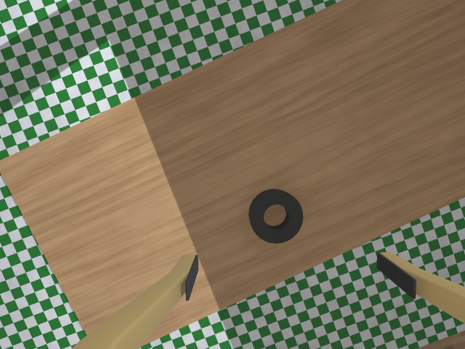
**Question:** What's the camera depth reading for the point at (1, 60)?
a) 47.8 centimeters b) 32.1 centimeters
**Answer:** b

**Question:** I'm trying to aim at the point at (18, 89) — tell me the sideways and up/down shift.
a) right by 30.4 centimeters, then up by 13.9 centimeters b) left by 30.4 centimeters, then up by 13.9 centimeters c) right by 30.4 centimeters, then down by 13.9 centimeters d) left by 30.4 centimeters, then down by 13.9 centimeters
**Answer:** b

**Question:** Is the robot's tool lined up with the roll of tape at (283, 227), allowing 2 centimeters of error?
a) No b) Yes
**Answer:** a

